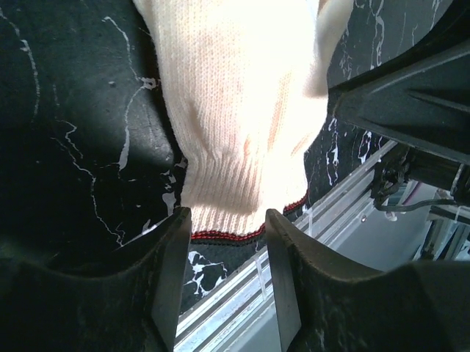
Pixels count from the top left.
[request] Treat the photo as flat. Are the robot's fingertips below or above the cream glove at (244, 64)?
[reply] Below
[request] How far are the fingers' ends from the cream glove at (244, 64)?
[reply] Around 7.3 cm
